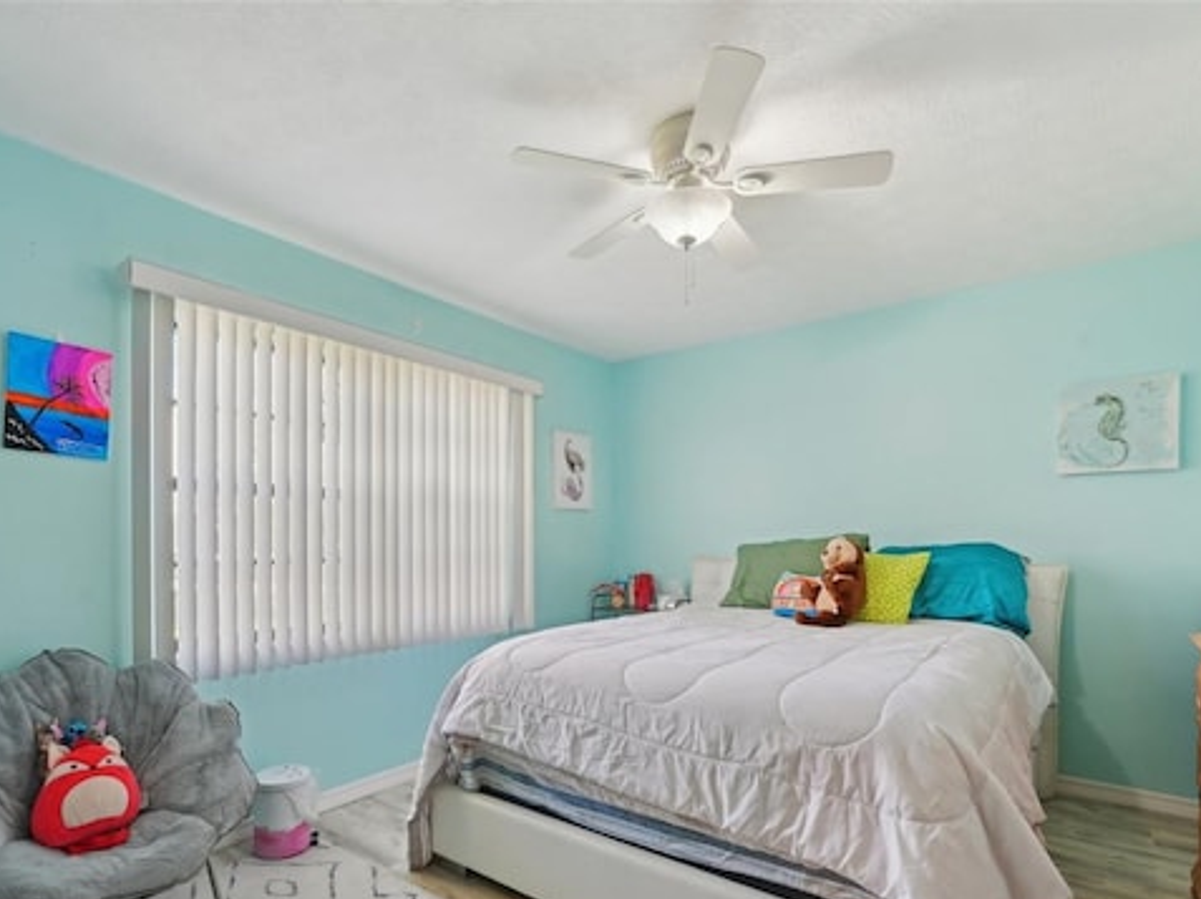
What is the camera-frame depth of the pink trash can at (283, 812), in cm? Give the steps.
Edges: (283, 766), (283, 859)
Physical span across the view ≈ 34.1 cm
Apparent span = 859 - 766 = 93 px
Focal length ≈ 660 px
Depth = focal length × physical span / apparent span = 660 × 34.1 / 93 = 242.0 cm
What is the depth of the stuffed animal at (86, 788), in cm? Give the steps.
Edges: (76, 723), (76, 855)
Physical span across the view ≈ 35.1 cm
Apparent span = 855 - 723 = 132 px
Depth = focal length × physical span / apparent span = 660 × 35.1 / 132 = 175.5 cm
